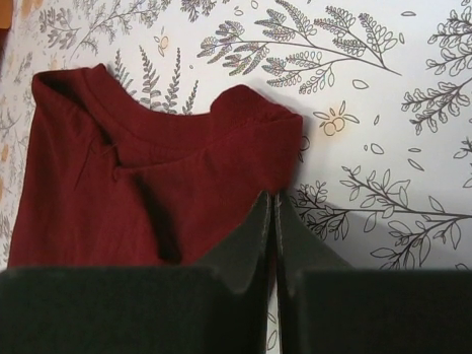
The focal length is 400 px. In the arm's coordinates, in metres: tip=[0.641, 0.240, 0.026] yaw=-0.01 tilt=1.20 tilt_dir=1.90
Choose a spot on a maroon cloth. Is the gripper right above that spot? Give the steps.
Maroon cloth: at (132, 185)
Spot straight below the gripper: (284, 200)
Error right in the image ≈ -0.091 m
Error up in the image ≈ 0.012 m
Image right, in the arm's axes = (cos(yaw), sin(yaw)) = (cos(-0.01), sin(-0.01)) = (1.000, -0.010)
Image up, in the arm's axes = (-sin(yaw), cos(yaw)) = (0.010, 1.000)
Move = error right × image right + error up × image up = -0.091 × (1.000, -0.010) + 0.012 × (0.010, 1.000) = (-0.091, 0.013) m
Goal = tip + move = (0.641, 0.240) + (-0.091, 0.013) = (0.550, 0.253) m
Length of the move = √((-0.091)² + 0.013²) = 0.092 m
Lined up (within 0.02 m)? 0.092 ≥ 0.02, so no
